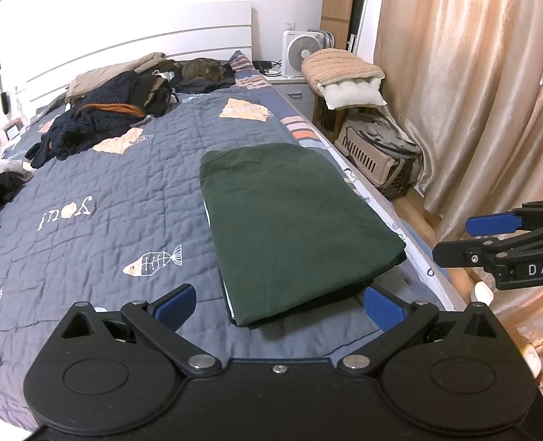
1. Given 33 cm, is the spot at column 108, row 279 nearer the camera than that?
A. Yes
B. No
B
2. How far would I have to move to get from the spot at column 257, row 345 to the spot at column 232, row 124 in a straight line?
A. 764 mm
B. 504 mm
A
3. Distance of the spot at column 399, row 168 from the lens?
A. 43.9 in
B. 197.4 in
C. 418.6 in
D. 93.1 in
A
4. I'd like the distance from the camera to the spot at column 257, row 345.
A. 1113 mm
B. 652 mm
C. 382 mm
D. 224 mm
C
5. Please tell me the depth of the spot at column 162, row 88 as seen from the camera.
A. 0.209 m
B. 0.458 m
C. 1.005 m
C
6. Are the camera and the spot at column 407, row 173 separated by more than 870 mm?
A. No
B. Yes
B
